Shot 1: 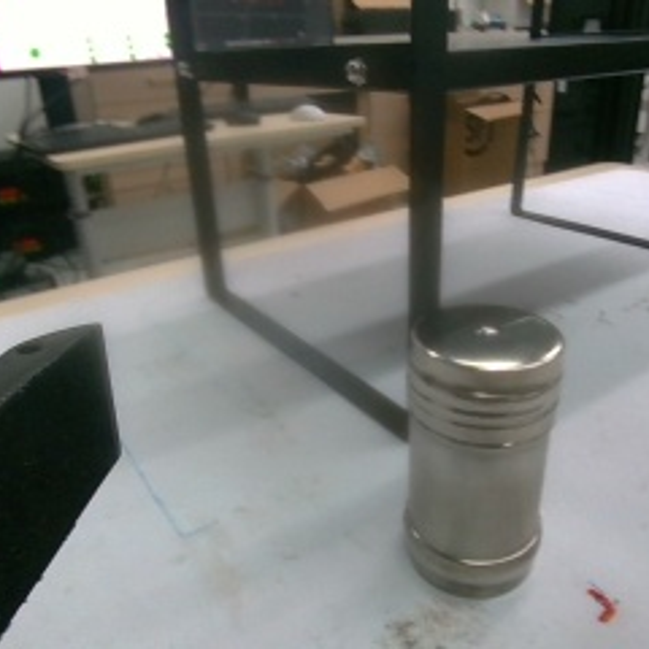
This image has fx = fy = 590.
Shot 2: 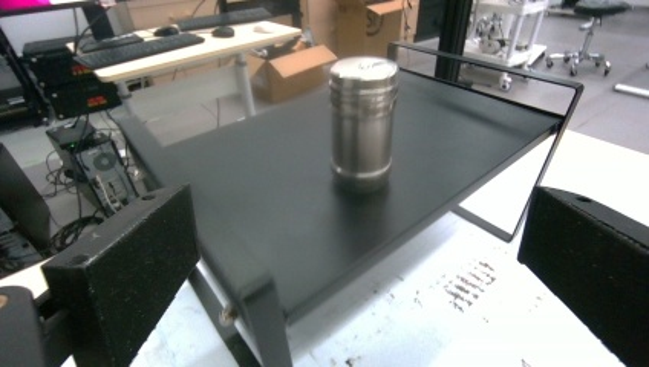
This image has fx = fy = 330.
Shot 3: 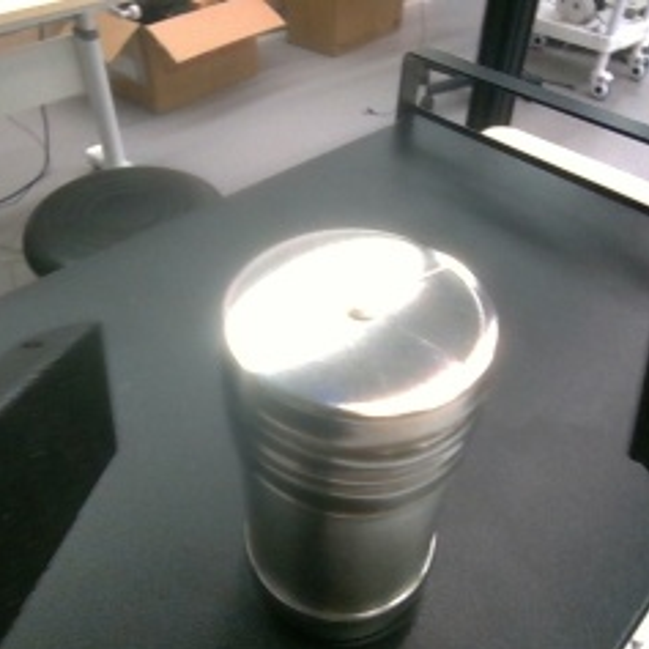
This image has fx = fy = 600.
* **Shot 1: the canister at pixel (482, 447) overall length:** 0.085 m.
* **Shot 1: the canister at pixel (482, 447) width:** 0.036 m.
